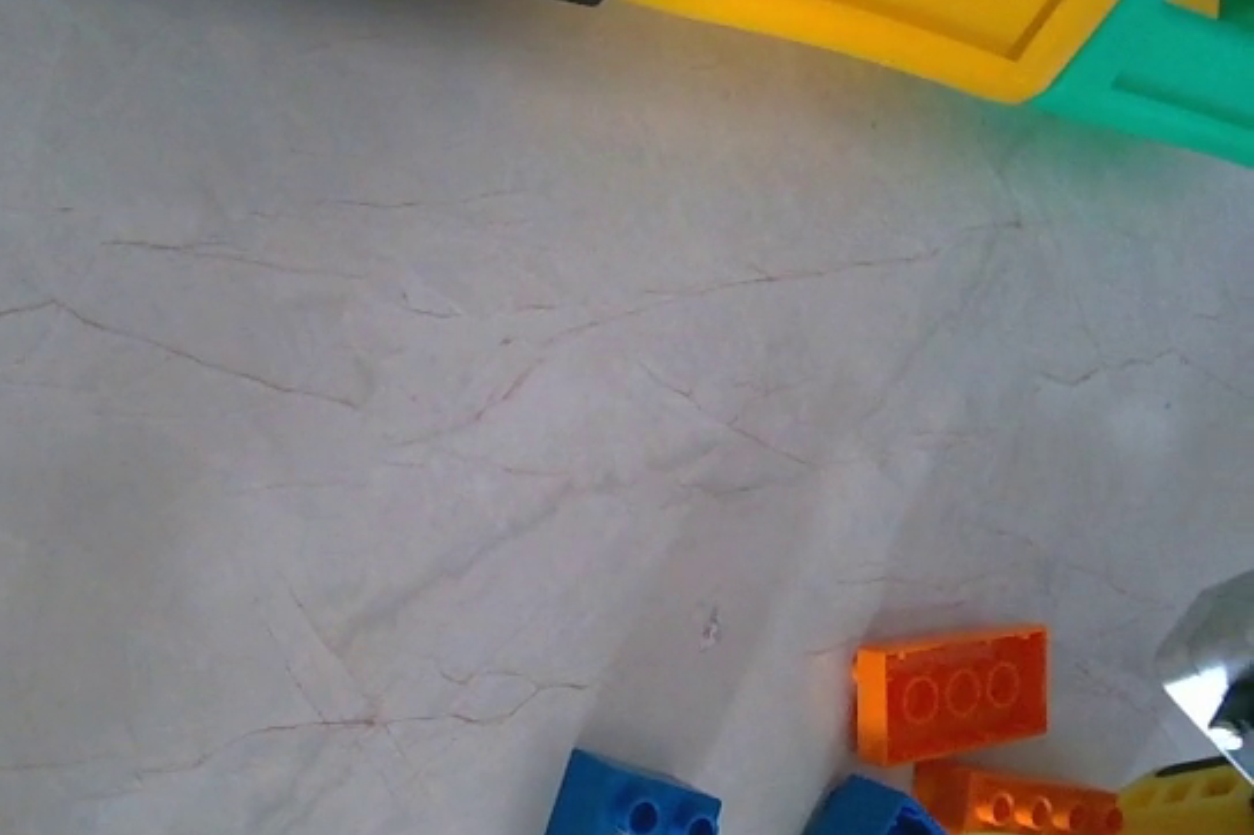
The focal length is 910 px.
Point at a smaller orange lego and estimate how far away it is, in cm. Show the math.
Location: (943, 695)
Opposite edges: (945, 638), (960, 750)
Span in pixels = √((960 - 945)² + (750 - 638)²) = 113 px
True span ≈ 3.2 cm
Depth = focal length · true span / span in pixels = 910 · 3.2 / 113 = 25.8 cm
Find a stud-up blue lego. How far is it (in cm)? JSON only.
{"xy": [632, 833], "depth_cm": 19.3}
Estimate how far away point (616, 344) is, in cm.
21.5
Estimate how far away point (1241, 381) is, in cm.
31.5
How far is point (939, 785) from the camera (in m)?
0.26
